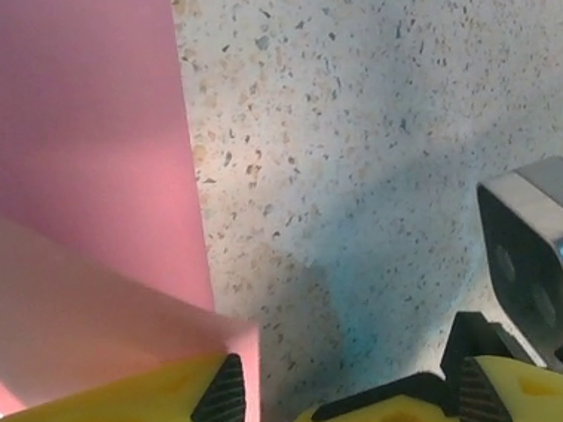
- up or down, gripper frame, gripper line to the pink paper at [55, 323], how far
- up by 0.003 meters
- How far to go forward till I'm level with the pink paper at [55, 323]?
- roughly 0.010 meters
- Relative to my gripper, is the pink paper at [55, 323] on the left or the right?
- left
